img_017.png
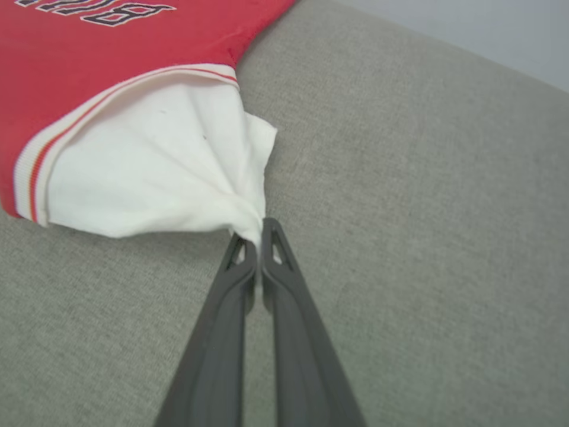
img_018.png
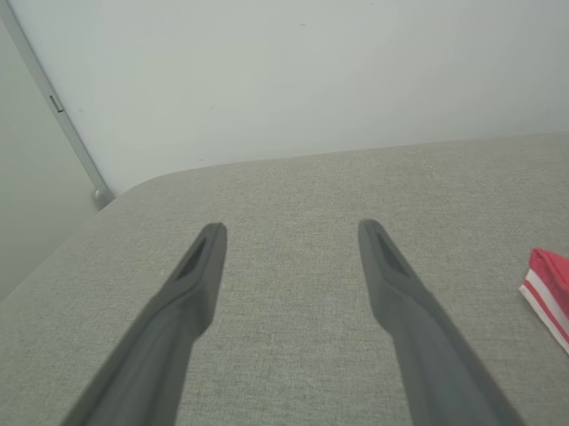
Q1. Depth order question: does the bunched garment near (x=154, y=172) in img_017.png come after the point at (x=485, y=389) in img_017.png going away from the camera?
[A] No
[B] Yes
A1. [A]

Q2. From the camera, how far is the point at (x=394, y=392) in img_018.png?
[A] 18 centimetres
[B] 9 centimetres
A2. [A]

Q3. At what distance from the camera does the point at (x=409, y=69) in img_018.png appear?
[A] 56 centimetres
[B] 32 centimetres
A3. [A]

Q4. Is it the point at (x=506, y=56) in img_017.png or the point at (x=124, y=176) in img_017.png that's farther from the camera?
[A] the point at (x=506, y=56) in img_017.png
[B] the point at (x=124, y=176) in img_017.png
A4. [A]

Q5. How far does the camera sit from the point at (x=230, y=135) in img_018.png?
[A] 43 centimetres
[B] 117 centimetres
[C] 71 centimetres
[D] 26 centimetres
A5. [C]

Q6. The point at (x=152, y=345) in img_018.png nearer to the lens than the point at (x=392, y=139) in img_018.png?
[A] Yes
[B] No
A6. [A]

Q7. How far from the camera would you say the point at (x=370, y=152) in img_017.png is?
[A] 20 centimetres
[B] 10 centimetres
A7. [A]

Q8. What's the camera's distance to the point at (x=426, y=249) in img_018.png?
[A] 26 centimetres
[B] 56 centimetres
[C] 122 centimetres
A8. [A]

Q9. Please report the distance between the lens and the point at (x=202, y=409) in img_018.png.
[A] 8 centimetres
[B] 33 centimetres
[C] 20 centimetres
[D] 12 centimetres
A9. [C]

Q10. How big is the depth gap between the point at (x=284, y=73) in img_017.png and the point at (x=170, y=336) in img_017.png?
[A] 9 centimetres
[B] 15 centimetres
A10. [A]

